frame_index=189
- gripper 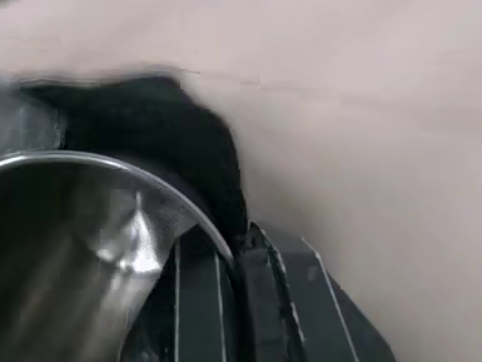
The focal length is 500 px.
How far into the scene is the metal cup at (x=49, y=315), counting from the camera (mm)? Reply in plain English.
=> The camera's distance to the metal cup at (x=49, y=315) comes out to 115 millimeters.
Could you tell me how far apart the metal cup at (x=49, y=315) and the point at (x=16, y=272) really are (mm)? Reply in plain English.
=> The 3D distance between the metal cup at (x=49, y=315) and the point at (x=16, y=272) comes to 14 millimeters.
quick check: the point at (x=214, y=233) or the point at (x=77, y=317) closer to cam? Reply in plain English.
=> Comparing the point at (x=214, y=233) with the point at (x=77, y=317), the nearer to the camera is the point at (x=214, y=233).
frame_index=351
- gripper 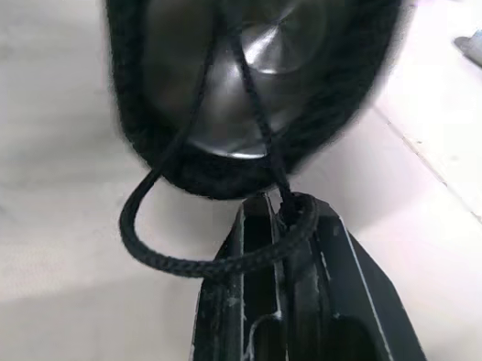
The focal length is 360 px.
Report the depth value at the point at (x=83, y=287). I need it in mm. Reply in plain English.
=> The range from the camera to the point at (x=83, y=287) is 93 millimeters.
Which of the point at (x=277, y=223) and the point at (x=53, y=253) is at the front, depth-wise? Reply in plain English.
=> Of the point at (x=277, y=223) and the point at (x=53, y=253), the shallower in depth is the point at (x=277, y=223).
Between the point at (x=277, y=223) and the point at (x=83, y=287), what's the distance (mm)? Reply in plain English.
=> The actual distance between the point at (x=277, y=223) and the point at (x=83, y=287) is close to 54 millimeters.
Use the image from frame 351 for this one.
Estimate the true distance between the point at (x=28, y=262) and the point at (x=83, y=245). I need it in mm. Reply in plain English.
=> The point at (x=28, y=262) and the point at (x=83, y=245) sit about 14 millimeters from each other.
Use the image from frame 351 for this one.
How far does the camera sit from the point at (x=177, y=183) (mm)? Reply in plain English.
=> The depth of the point at (x=177, y=183) is 83 millimeters.
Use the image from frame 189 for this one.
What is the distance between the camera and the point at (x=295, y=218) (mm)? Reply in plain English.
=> Measured from the camera, the point at (x=295, y=218) is 157 millimeters away.
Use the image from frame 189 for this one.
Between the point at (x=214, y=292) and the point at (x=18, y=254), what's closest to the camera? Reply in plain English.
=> From the camera's viewpoint, the closer of the point at (x=214, y=292) and the point at (x=18, y=254) is the point at (x=214, y=292).
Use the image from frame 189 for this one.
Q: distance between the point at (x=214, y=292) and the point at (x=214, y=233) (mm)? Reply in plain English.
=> The point at (x=214, y=292) and the point at (x=214, y=233) sit about 11 millimeters from each other.
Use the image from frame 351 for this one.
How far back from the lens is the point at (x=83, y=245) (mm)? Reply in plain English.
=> From where the picture was taken, the point at (x=83, y=245) is about 99 millimeters away.
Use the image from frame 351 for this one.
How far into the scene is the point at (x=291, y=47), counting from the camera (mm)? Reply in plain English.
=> From where the picture was taken, the point at (x=291, y=47) is about 90 millimeters away.
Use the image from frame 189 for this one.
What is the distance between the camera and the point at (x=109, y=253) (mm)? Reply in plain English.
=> From where the picture was taken, the point at (x=109, y=253) is about 138 millimeters away.
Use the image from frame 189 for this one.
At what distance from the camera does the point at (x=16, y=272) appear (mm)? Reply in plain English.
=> Along the camera's viewing axis, the point at (x=16, y=272) is 110 millimeters out.
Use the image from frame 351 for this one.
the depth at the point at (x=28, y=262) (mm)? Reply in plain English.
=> The depth of the point at (x=28, y=262) is 94 millimeters.
